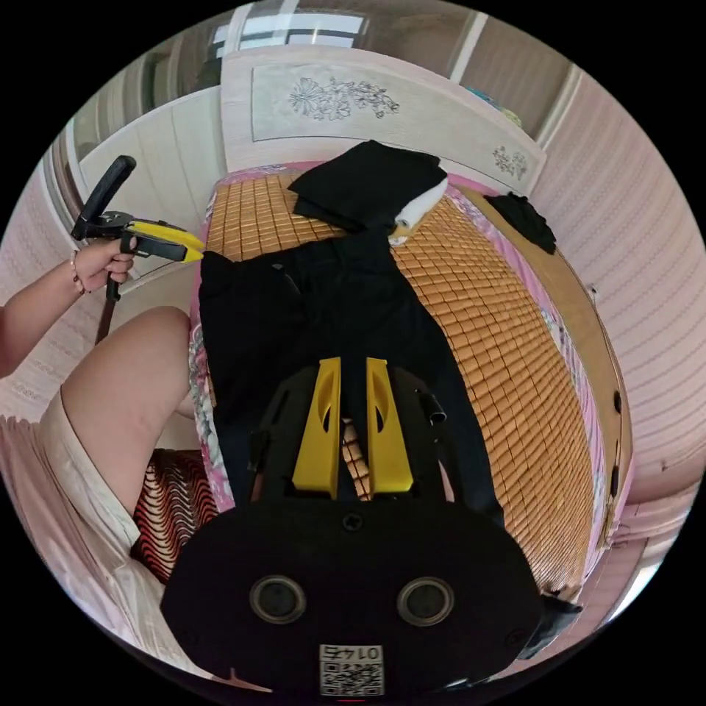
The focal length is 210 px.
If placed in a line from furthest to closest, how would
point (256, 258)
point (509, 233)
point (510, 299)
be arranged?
point (509, 233) > point (510, 299) > point (256, 258)

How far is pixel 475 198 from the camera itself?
0.783 m

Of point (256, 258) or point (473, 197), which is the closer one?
point (256, 258)

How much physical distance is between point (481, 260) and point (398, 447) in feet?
2.246

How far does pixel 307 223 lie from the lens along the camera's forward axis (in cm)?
43.8

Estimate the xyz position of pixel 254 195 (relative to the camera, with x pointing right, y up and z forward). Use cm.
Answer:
(-30.6, 50.3, 46.5)

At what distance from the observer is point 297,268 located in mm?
356

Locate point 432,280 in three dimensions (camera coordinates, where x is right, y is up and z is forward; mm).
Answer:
(180, 187, 437)

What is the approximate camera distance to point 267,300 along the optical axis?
0.323 meters

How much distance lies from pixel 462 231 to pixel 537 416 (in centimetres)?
62.2

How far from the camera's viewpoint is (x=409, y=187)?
1.222ft

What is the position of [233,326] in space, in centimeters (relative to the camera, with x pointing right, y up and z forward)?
(-19.7, 5.6, 29.8)

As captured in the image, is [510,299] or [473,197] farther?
[473,197]

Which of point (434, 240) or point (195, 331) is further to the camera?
point (434, 240)

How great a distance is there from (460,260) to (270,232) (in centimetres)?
50.2

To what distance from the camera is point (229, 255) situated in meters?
0.368

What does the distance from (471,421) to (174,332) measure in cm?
55.4

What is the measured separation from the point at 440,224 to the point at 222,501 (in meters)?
0.885

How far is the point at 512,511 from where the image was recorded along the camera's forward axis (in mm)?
275

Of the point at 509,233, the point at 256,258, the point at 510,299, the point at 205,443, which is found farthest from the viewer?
the point at 509,233

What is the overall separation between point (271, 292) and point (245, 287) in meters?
0.048

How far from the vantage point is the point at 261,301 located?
0.320 m

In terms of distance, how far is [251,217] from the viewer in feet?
1.389
